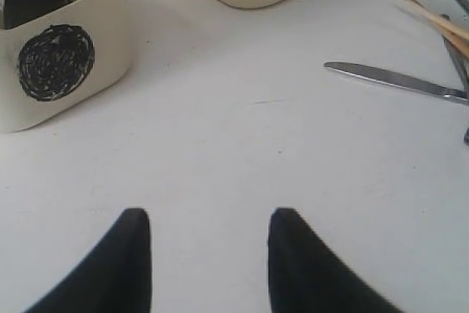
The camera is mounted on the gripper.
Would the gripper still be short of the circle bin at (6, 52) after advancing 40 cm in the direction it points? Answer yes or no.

no

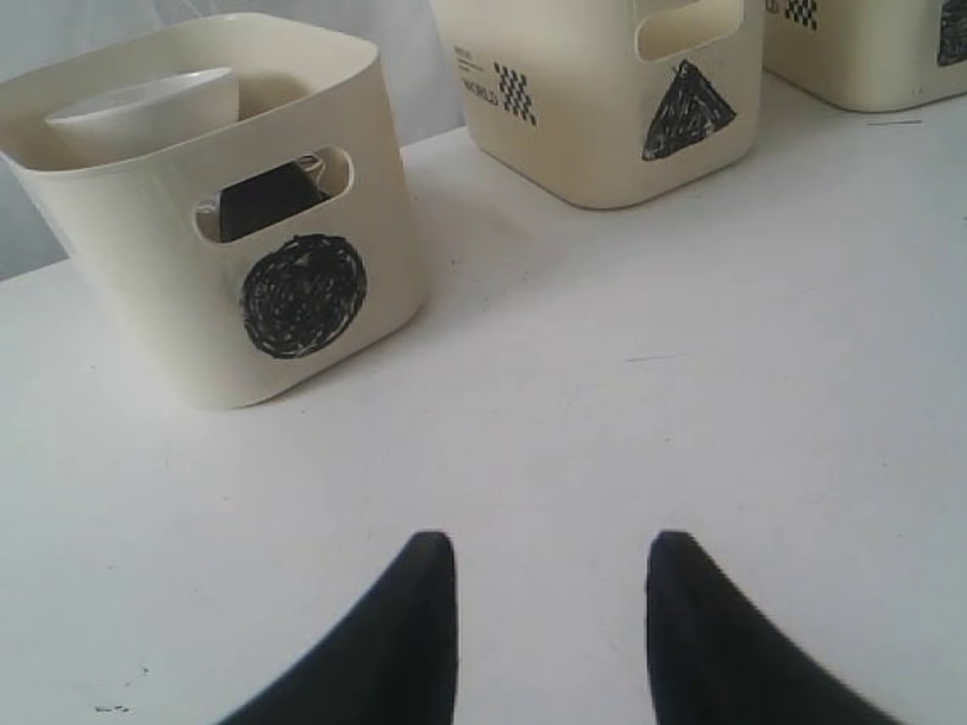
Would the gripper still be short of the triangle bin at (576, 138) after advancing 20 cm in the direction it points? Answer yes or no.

yes

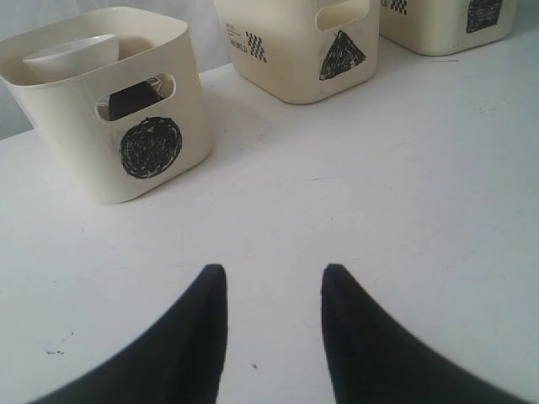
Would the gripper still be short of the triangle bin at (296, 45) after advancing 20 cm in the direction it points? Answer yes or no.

yes

